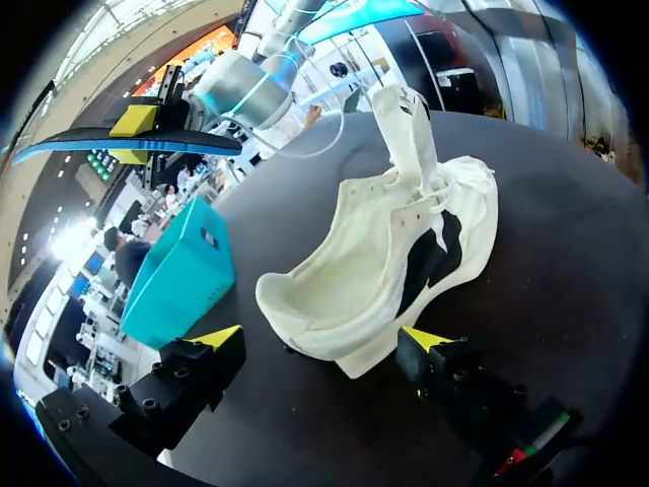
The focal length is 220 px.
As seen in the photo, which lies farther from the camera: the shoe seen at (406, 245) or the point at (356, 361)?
the point at (356, 361)
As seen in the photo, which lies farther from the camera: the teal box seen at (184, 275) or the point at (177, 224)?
the point at (177, 224)
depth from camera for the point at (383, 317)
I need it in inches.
5.5 in
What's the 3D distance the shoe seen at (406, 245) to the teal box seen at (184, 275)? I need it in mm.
369 mm
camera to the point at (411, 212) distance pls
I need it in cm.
13.2 cm
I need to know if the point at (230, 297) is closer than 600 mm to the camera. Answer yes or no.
yes
